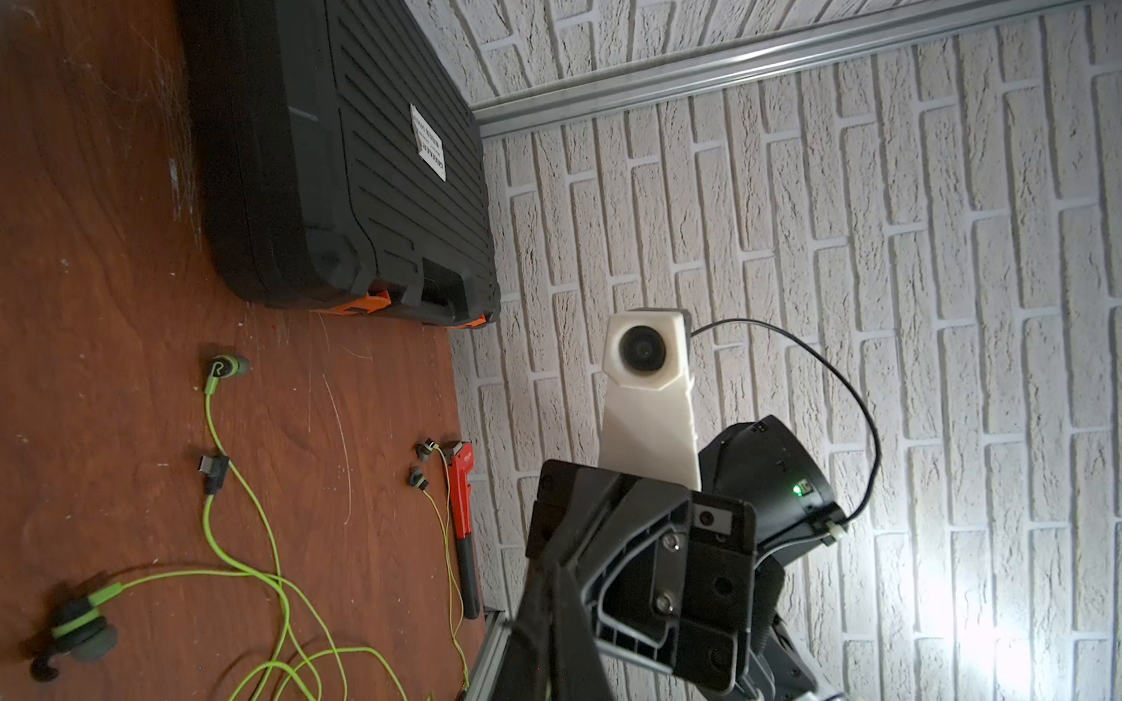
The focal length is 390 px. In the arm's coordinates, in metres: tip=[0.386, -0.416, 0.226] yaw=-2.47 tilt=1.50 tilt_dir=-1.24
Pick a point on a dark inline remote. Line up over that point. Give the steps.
Dark inline remote: at (214, 471)
Spot straight below the gripper: left of the picture
Error right in the picture ≈ 0.055 m
Error up in the picture ≈ 0.081 m
Picture right, in the arm's axes = (cos(yaw), sin(yaw)) = (cos(-2.47), sin(-2.47)) = (-0.783, -0.622)
Picture up, in the arm's axes = (-sin(yaw), cos(yaw)) = (0.622, -0.783)
Move = error right × picture right + error up × picture up = 0.055 × (-0.783, -0.622) + 0.081 × (0.622, -0.783) = (0.007, -0.098) m
Goal = tip + move = (0.386, -0.416) + (0.007, -0.098) = (0.393, -0.514) m
Distance to move = √(0.007² + (-0.098)²) = 0.098 m
Lined up to begin with (within 0.02 m)? 0.098 ≥ 0.02, so no
